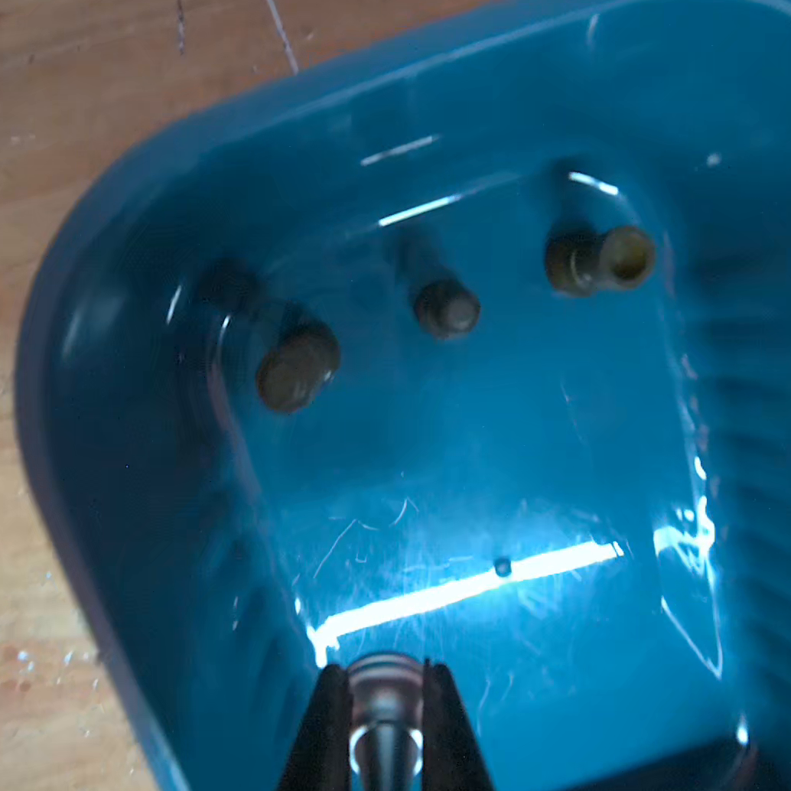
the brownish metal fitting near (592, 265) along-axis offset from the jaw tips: 6.2 centimeters.
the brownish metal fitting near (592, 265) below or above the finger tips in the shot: Above.
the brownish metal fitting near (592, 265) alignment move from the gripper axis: 5.2 centimeters right, 5.9 centimeters up.
